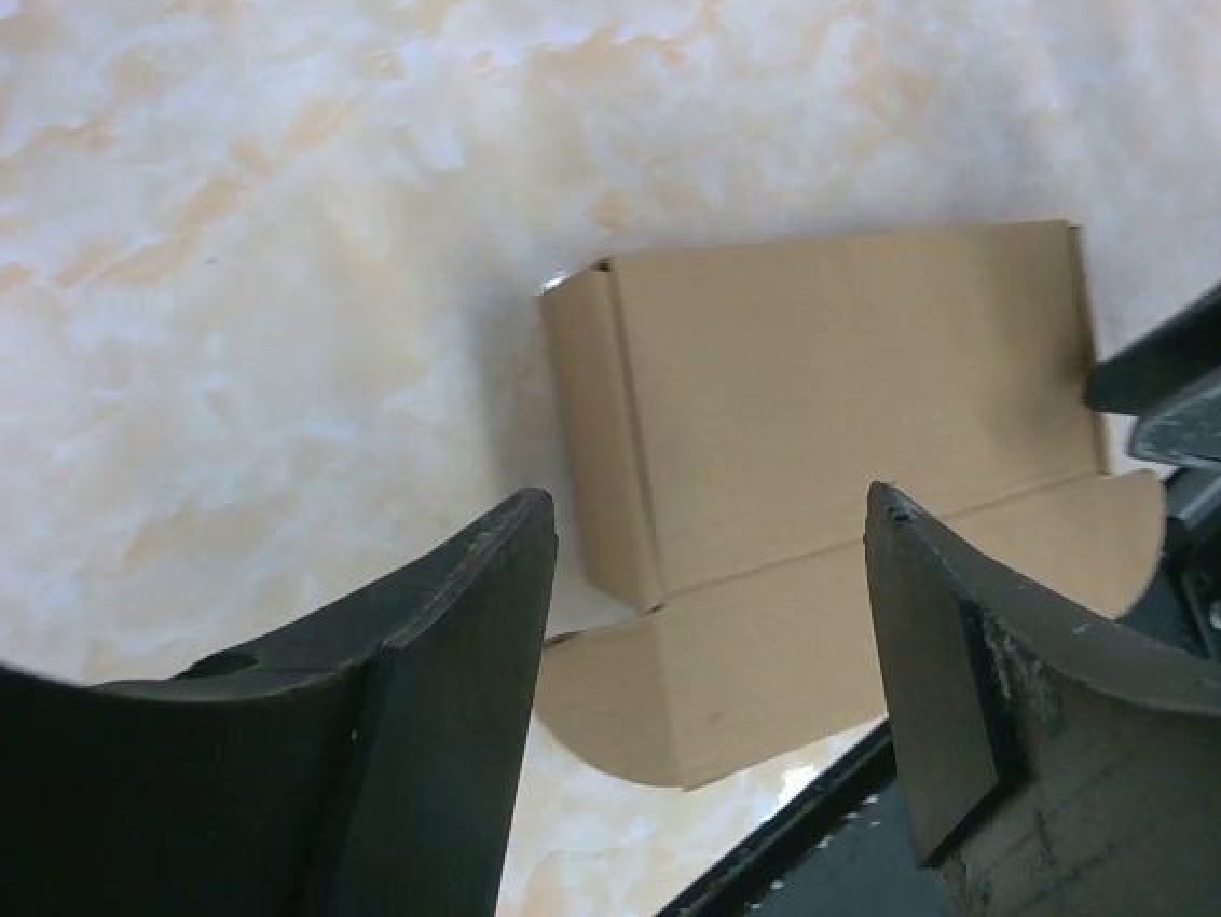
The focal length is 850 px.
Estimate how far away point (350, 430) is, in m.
0.233
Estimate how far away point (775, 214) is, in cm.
29.8
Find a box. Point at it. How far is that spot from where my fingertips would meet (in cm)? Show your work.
Where the fingertips would meet: at (706, 509), depth ≈ 14.9 cm
Box: at (741, 387), depth ≈ 22.9 cm
Forward = object depth − fingertip depth = 22.9 − 14.9 = 8.0 cm
Right of the fingertips ≈ 1.0 cm
Down from the fingertips ≈ -2.3 cm
Straight-line distance = √(forward² + right² + down²) = √(8.0² + 1.0² + (-2.3)²) = 8.4 cm
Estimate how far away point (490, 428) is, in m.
0.250
